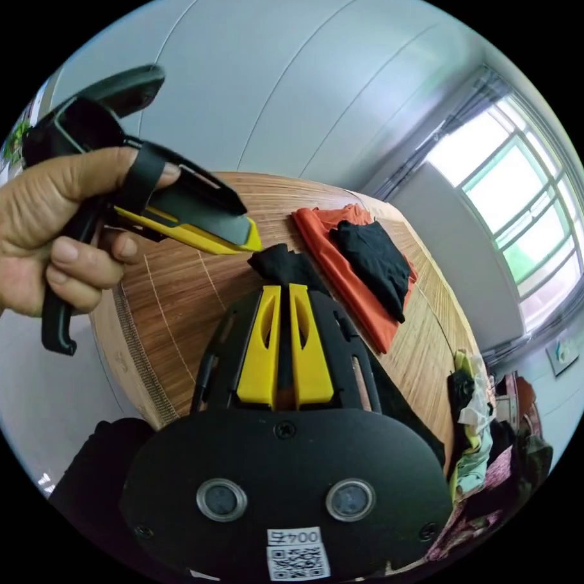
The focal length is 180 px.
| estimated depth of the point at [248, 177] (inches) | 15 |
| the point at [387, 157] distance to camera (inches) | 61 |
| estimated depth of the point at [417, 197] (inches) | 62 |
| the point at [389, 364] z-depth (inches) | 13 |
